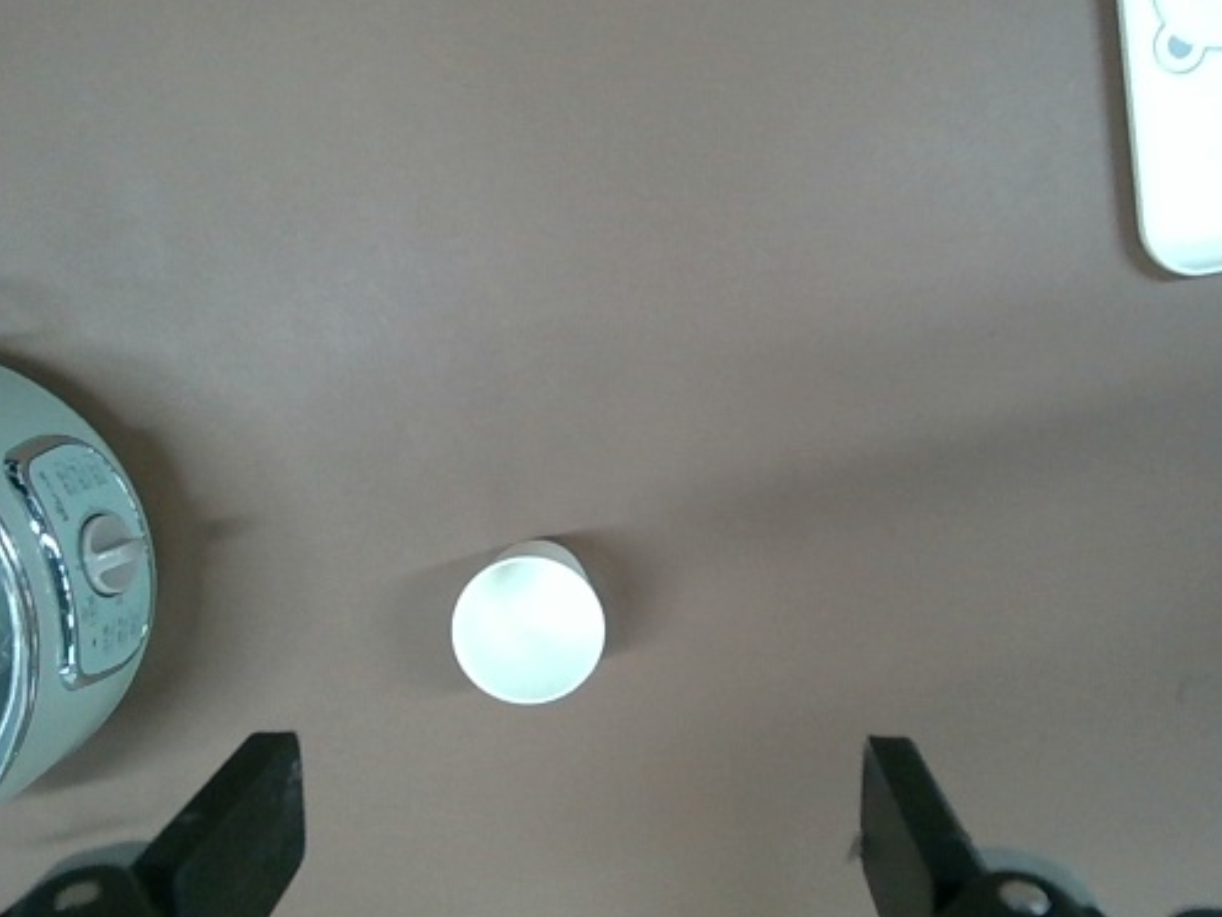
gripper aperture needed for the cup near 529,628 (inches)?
3.1
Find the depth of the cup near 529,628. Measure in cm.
48.2
